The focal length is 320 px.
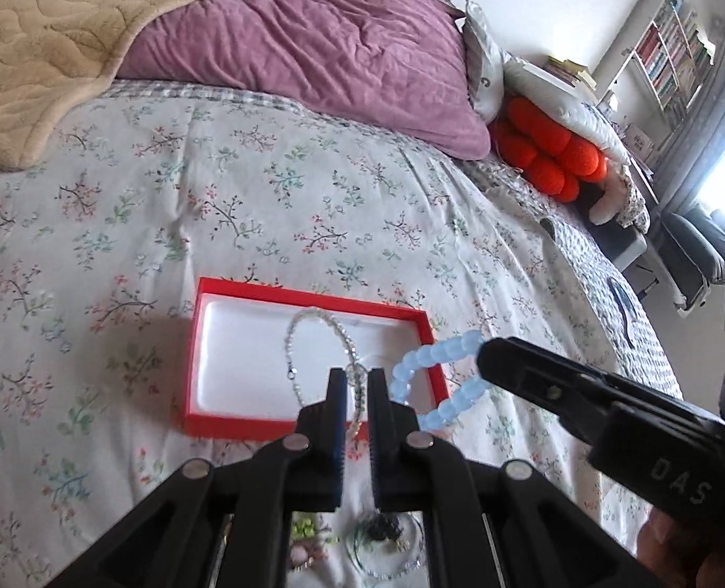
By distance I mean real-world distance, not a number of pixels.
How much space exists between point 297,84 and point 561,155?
0.721 meters

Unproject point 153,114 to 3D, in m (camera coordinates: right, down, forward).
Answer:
(-0.248, -0.217, 0.284)

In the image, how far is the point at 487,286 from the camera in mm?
420

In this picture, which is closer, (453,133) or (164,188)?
(164,188)

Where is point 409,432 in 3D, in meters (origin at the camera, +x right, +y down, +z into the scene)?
(0.013, 0.038, 0.083)

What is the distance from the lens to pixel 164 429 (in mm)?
172

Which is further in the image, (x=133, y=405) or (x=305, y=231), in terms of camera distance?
(x=305, y=231)

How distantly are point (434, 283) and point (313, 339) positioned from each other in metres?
0.193

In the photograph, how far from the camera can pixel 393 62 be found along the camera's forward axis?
529 millimetres

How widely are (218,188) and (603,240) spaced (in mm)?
1075

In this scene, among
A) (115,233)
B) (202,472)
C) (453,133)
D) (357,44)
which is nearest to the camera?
(202,472)

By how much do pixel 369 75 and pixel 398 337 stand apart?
51.7 cm

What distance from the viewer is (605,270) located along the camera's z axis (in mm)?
676

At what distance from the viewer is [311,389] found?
0.679 ft

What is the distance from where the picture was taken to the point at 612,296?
56.4 cm

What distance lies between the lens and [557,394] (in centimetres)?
9.3

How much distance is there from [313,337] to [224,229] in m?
0.144

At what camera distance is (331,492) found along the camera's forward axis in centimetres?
6.5

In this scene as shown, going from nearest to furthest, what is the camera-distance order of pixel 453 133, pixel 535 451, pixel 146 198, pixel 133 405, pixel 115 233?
pixel 133 405 < pixel 115 233 < pixel 146 198 < pixel 535 451 < pixel 453 133

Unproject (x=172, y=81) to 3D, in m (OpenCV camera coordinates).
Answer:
(-0.305, -0.348, 0.374)

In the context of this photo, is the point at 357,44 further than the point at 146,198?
Yes

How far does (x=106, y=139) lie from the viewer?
24.2 cm

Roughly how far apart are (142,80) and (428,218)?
0.525 m
